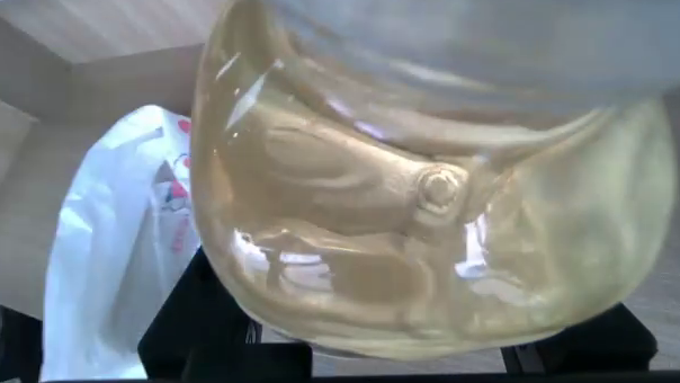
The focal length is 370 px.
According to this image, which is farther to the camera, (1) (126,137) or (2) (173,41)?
(2) (173,41)

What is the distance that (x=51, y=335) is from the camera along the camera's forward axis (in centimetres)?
41.9

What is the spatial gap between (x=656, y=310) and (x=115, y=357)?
0.54 m

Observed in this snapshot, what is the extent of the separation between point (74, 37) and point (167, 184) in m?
0.43

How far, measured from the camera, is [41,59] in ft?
2.44

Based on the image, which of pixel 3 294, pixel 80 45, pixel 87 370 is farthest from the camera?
pixel 80 45

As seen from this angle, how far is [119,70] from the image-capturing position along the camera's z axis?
72.2 centimetres

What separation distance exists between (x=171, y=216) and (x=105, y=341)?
0.17 m

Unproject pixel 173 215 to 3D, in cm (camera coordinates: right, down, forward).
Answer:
(-22.7, 3.3, 49.6)

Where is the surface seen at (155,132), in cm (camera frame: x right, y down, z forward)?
(-24.4, -7.9, 47.8)

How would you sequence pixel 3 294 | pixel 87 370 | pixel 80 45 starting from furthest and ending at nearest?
pixel 80 45, pixel 3 294, pixel 87 370

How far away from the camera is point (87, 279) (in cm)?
46.0

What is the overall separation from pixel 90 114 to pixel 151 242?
37.0 centimetres

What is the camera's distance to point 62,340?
42.5cm

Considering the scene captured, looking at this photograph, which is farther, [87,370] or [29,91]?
[29,91]

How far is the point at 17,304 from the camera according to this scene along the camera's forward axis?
525mm

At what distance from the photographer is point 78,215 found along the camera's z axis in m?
0.47

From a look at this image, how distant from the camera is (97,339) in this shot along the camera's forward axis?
436mm

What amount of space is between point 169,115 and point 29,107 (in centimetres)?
50.7

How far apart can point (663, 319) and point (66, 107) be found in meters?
0.96

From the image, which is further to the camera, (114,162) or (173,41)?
(173,41)

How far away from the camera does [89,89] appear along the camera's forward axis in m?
0.73

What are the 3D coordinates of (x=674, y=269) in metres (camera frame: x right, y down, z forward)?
(0.269, 0.063, 0.297)
